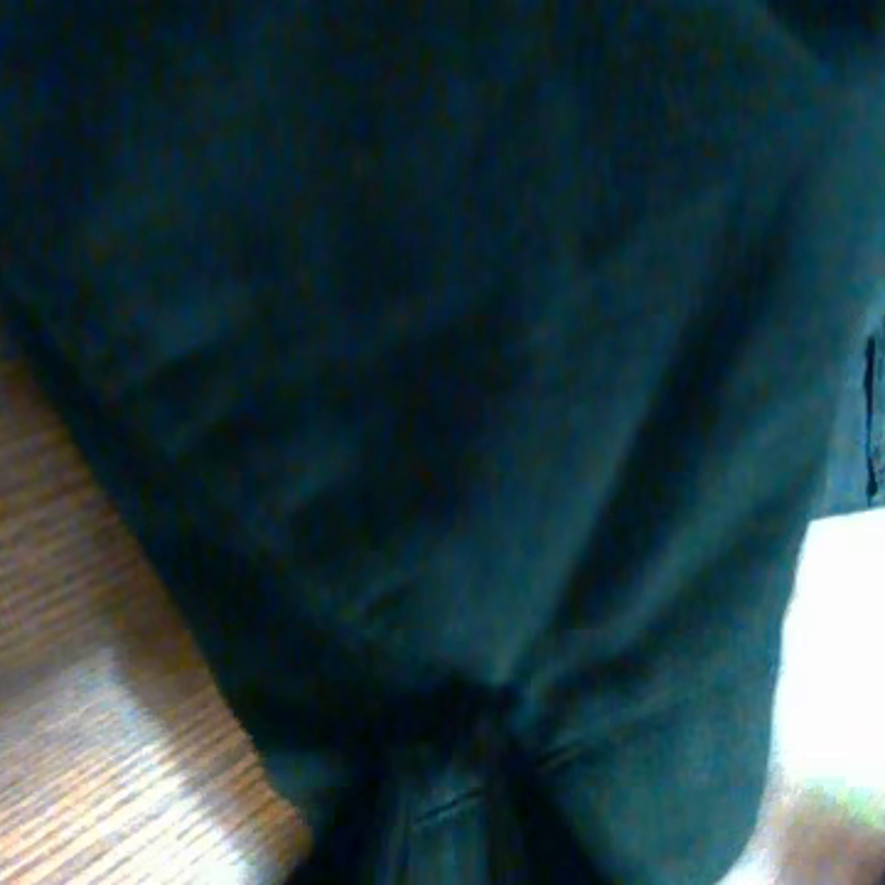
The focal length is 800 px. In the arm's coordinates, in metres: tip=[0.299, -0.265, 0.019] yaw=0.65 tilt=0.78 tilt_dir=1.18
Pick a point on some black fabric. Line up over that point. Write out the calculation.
Black fabric: pixel (456, 266)
Where the gripper would land: (331, 665)
Offset right in the picture ≈ 0.021 m
Offset up in the picture ≈ 0.058 m
Picture right, in the arm's axes = (cos(yaw), sin(yaw)) = (cos(0.65), sin(0.65)) = (0.796, 0.605)
Picture up, in the arm's axes = (-sin(yaw), cos(yaw)) = (-0.605, 0.796)
Move = offset right × picture right + offset up × picture up = 0.021 × (0.796, 0.605) + 0.058 × (-0.605, 0.796) = (-0.018, 0.059) m
Target = tip + move = (0.299, -0.265) + (-0.018, 0.059) = (0.281, -0.206) m
Distance to move = √((-0.018)² + 0.059²) = 0.062 m
Already lined up (within 0.02 m)? 0.062 ≥ 0.02, so no
